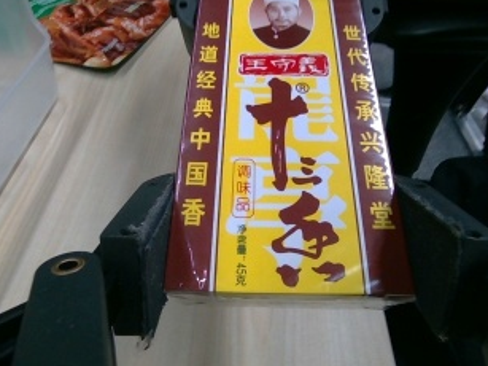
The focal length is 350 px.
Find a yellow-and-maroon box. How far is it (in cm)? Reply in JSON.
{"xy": [286, 228], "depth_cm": 7.8}
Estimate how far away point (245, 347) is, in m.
0.174
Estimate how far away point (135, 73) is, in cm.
30.6
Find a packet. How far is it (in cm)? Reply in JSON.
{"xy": [102, 21], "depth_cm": 32.9}
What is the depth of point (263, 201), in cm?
8.1
